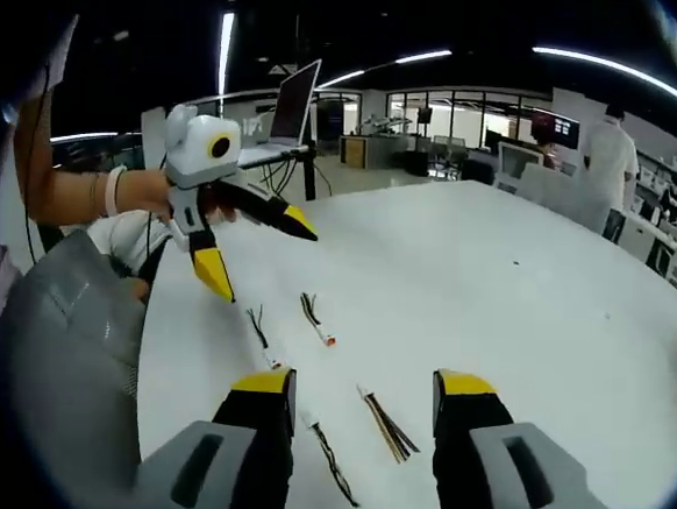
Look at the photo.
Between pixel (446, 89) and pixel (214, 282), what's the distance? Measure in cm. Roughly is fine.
618

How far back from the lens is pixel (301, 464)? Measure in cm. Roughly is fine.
13

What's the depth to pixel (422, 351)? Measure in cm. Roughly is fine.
23

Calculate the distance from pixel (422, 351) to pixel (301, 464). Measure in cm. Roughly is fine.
16

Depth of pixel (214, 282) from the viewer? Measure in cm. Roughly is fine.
20

